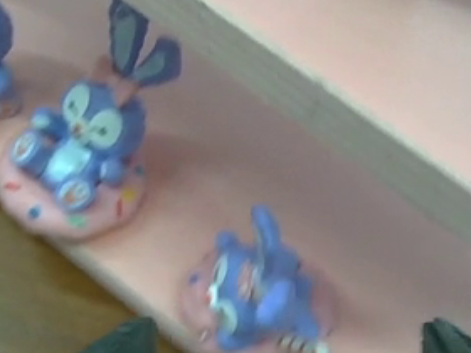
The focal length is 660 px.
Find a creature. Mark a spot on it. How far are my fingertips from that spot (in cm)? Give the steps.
Where the fingertips would meet: pixel (284, 332), depth ≈ 14.9 cm
Creature: pixel (78, 148), depth ≈ 27.4 cm
Ahead = object depth - fingertip depth = 27.4 - 14.9 = 12.5 cm
Right of the fingertips ≈ -8.7 cm
Down from the fingertips ≈ -6.1 cm
Total distance = √(ahead² + right² + down²) = √(12.5² + (-8.7)² + (-6.1)²) = 16.4 cm
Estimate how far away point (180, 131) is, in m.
0.326
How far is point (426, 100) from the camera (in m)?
0.139
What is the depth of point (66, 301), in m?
0.301
